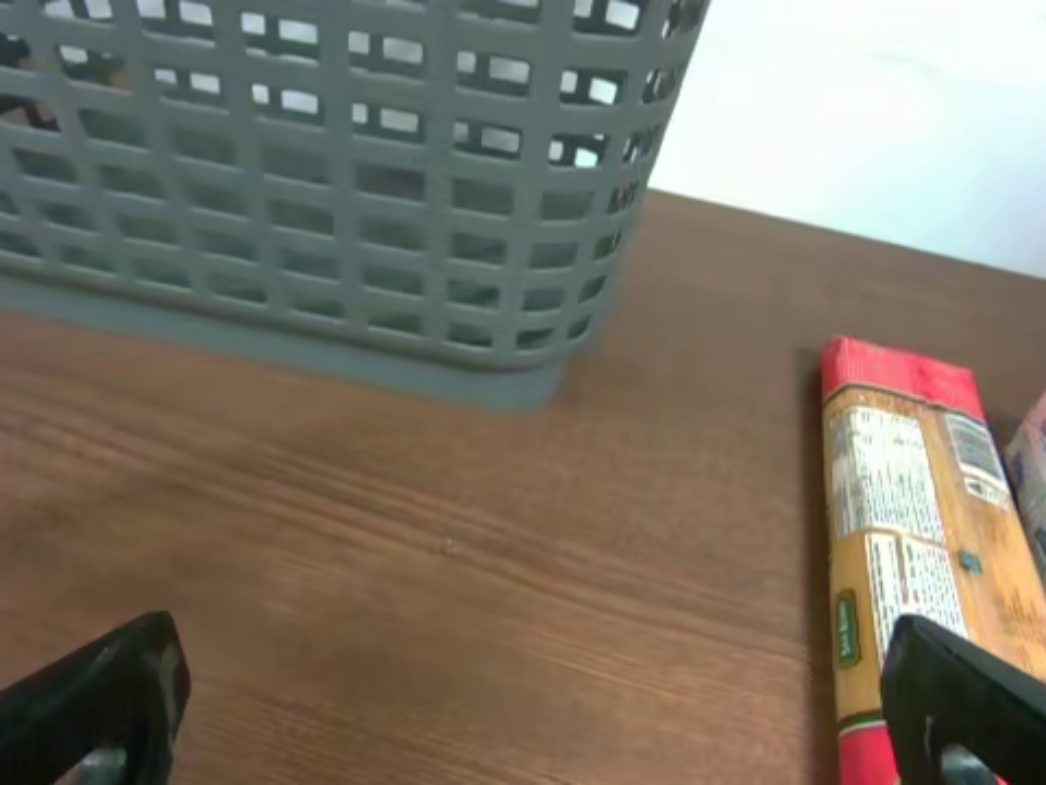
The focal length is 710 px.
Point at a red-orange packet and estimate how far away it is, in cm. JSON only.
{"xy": [916, 544], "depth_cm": 28.5}
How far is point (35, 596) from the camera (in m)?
0.252
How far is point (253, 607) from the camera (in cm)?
26.0
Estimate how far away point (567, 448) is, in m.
0.348
